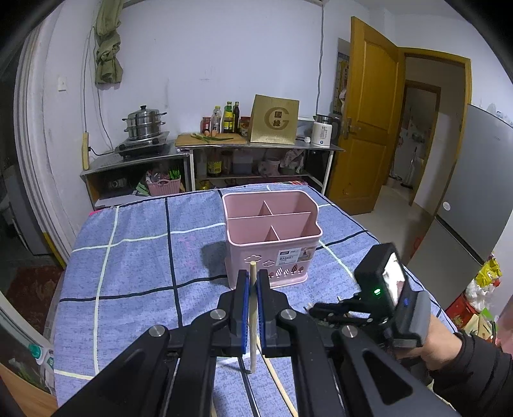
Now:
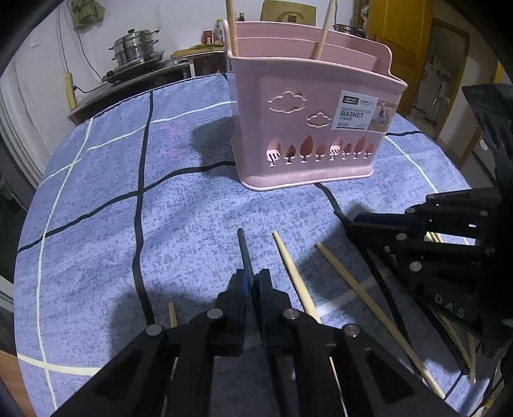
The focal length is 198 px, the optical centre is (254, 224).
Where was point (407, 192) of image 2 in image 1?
[328, 289]
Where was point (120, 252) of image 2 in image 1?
[168, 319]
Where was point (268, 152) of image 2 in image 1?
hidden
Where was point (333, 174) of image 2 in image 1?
[280, 283]
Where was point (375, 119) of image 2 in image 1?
[301, 256]
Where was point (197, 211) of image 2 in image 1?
[210, 303]
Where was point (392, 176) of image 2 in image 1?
[320, 279]
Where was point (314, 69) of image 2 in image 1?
[264, 246]
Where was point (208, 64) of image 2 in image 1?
[204, 152]
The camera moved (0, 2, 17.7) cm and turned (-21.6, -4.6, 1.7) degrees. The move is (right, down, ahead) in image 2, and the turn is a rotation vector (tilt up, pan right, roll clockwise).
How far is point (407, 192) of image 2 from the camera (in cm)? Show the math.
Same point in image 1: (328, 289)
Lens distortion: too large to triangulate
Estimated depth ≈ 16.7 cm
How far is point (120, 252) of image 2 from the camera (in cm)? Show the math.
Same point in image 1: (168, 319)
Lens distortion: too large to triangulate
Estimated depth ≈ 13.1 cm
